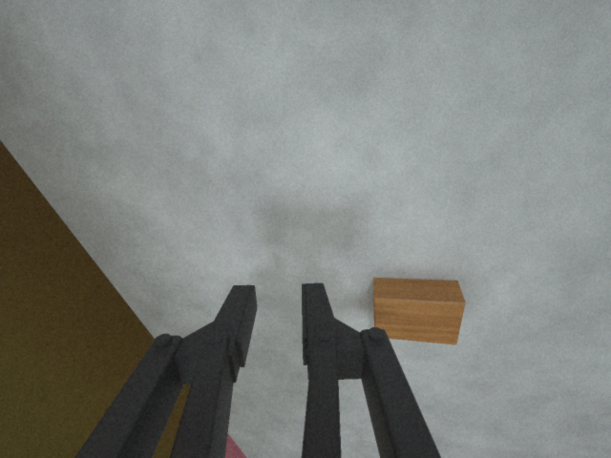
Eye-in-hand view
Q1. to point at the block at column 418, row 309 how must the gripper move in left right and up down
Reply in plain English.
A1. 10.4 centimetres right and 7.7 centimetres down, roughly.

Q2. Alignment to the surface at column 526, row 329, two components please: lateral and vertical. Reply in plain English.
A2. 20.7 centimetres right and 10.6 centimetres down to line up with the surface at column 526, row 329.

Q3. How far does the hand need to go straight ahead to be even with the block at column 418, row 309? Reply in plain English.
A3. Around 8.1 centimetres forward.

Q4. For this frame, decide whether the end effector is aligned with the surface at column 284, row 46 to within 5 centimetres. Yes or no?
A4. no

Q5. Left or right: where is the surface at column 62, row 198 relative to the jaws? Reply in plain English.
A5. Left, that's it.

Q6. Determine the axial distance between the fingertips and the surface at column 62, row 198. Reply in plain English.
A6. Close to 18.8 centimetres.

